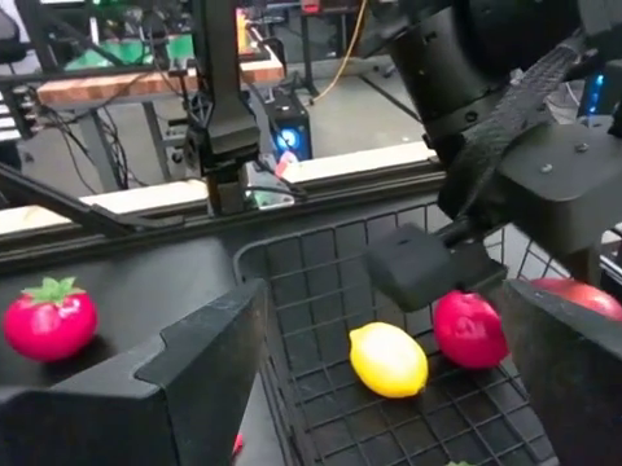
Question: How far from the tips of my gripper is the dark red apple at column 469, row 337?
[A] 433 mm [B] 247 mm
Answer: B

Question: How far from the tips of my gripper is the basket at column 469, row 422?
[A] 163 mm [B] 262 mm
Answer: B

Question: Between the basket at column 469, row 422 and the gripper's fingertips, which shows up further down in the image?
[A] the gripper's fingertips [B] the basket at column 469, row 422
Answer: B

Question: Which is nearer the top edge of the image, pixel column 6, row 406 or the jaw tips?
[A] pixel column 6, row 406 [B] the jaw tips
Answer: B

